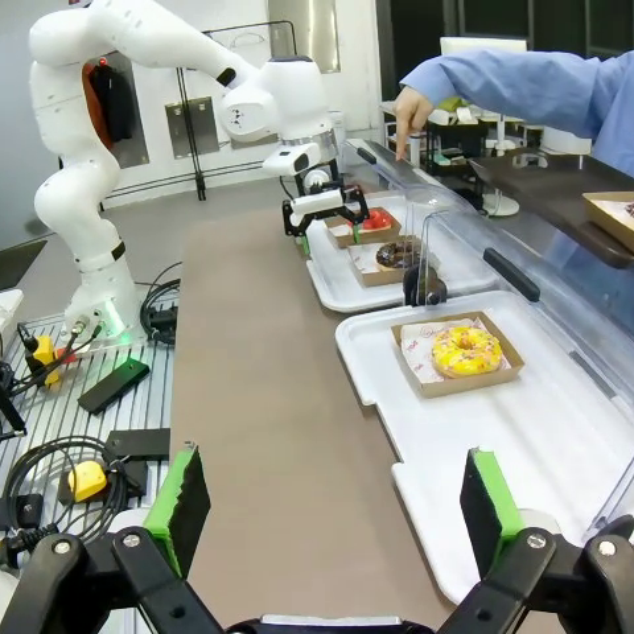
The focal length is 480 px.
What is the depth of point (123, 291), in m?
1.000
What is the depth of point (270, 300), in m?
0.820
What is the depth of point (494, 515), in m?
0.100
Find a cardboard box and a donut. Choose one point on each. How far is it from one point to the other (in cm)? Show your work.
Cardboard box: pixel (451, 386), depth ≈ 57.1 cm
Donut: pixel (465, 350), depth ≈ 60.2 cm
Offset in the image plane ≈ 5.1 cm
Depth offset = 60.2 − 57.1 = 3.1 cm
Distance = √(offset in the image plane² + depth offset²) = √(5.1² + 3.1²) = 6.0 cm
